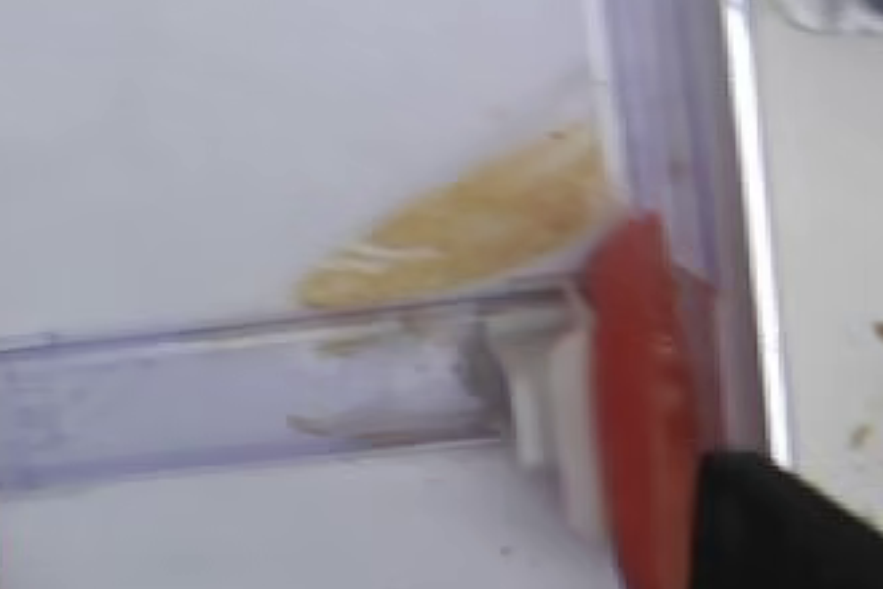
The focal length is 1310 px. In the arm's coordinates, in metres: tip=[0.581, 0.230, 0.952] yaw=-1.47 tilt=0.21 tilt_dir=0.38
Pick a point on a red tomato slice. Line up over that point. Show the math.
Red tomato slice: at (640, 362)
Where the gripper would land: (332, 243)
Error right in the image ≈ 0.056 m
Error up in the image ≈ -0.011 m
Image right, in the arm's axes = (cos(yaw), sin(yaw)) = (cos(-1.47), sin(-1.47)) = (0.101, -0.995)
Image up, in the arm's axes = (-sin(yaw), cos(yaw)) = (0.995, 0.101)
Move = error right * image right + error up * image up = 0.056 * (0.101, -0.995) + (-0.011) * (0.995, 0.101) = (-0.005, -0.057) m
Target = tip + move = (0.581, 0.230) + (-0.005, -0.057) = (0.576, 0.173) m
Length of the move = sqrt((-0.005)^2 + (-0.057)^2) = 0.057 m
Already lined up (within 0.02 m)? 0.057 >= 0.02, so no
